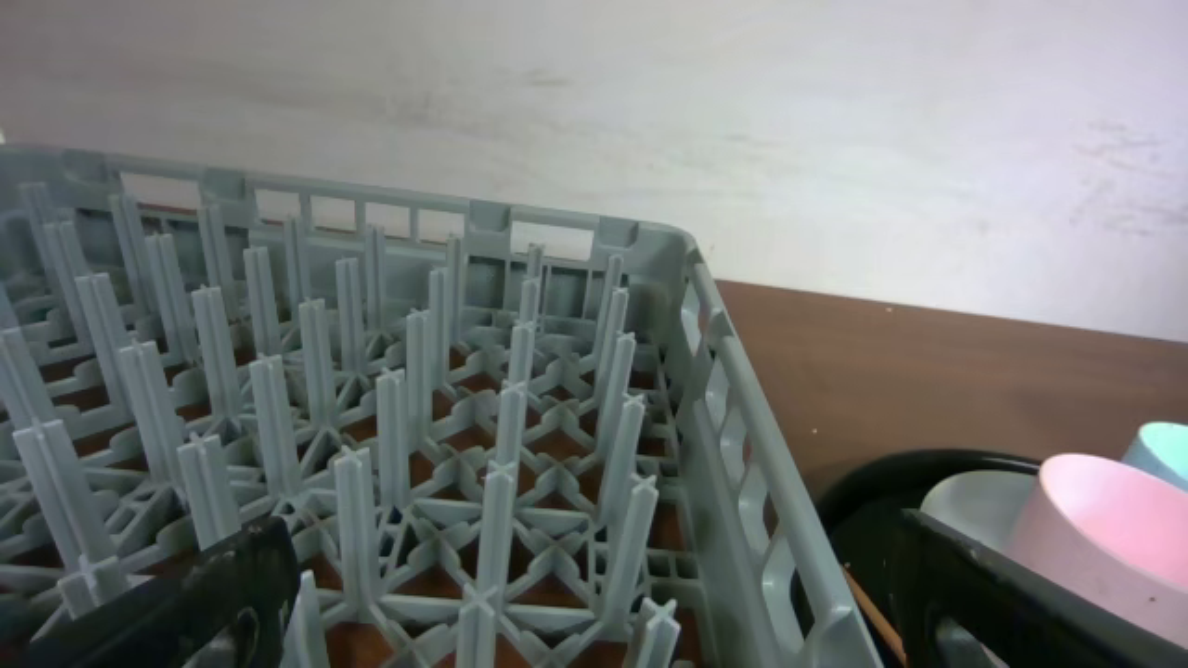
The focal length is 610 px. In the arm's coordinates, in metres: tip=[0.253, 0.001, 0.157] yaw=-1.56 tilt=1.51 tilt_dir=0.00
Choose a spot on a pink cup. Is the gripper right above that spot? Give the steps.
Pink cup: pixel (1103, 527)
Where the gripper would land: below the image
Error right in the image: about 0.246 m
Error up in the image: about 0.124 m
Image right, in the arm's axes = (cos(yaw), sin(yaw)) = (cos(-1.56), sin(-1.56)) = (0.011, -1.000)
Image up, in the arm's axes = (-sin(yaw), cos(yaw)) = (1.000, 0.011)
Move = error right * image right + error up * image up = 0.246 * (0.011, -1.000) + 0.124 * (1.000, 0.011) = (0.127, -0.245) m
Goal = tip + move = (0.253, 0.001) + (0.127, -0.245) = (0.380, -0.244) m
Length of the move = sqrt(0.127^2 + (-0.245)^2) = 0.276 m
Lined up (within 0.02 m)? 0.276 >= 0.02, so no
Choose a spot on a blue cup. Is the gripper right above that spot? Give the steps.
Blue cup: pixel (1157, 455)
Where the gripper would land: below the image
Error right in the image: about 0.288 m
Error up in the image: about 0.157 m
Image right, in the arm's axes = (cos(yaw), sin(yaw)) = (cos(-1.56), sin(-1.56)) = (0.011, -1.000)
Image up, in the arm's axes = (-sin(yaw), cos(yaw)) = (1.000, 0.011)
Move = error right * image right + error up * image up = 0.288 * (0.011, -1.000) + 0.157 * (1.000, 0.011) = (0.160, -0.286) m
Goal = tip + move = (0.253, 0.001) + (0.160, -0.286) = (0.413, -0.285) m
Length of the move = sqrt(0.160^2 + (-0.286)^2) = 0.328 m
Lined up (within 0.02 m)? 0.328 >= 0.02, so no
